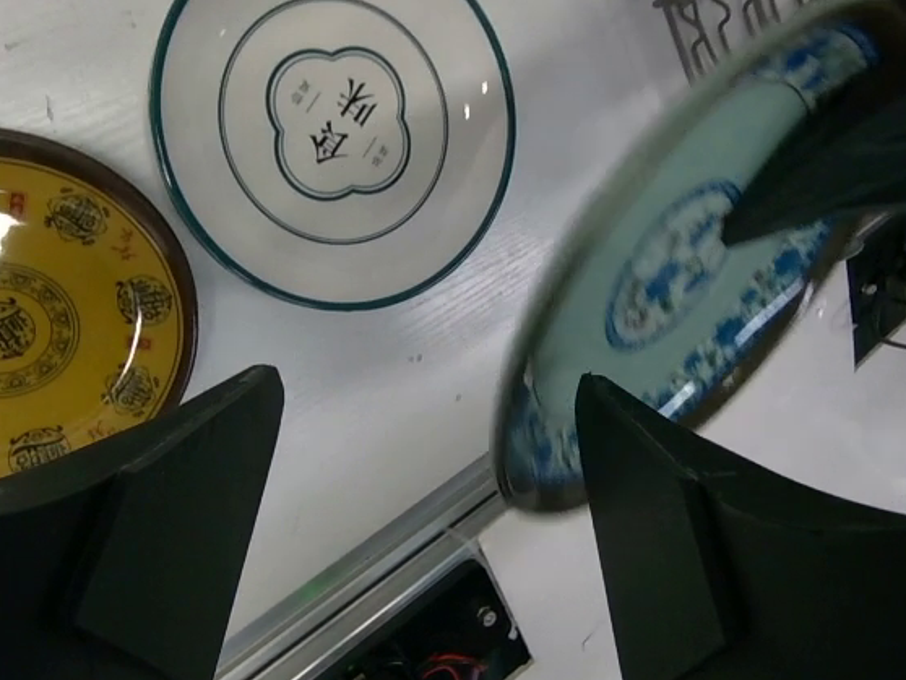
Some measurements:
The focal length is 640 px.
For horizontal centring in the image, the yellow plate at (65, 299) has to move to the right.
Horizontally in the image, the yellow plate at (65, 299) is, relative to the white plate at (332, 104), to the left.
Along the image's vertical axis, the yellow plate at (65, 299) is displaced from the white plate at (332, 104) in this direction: down.
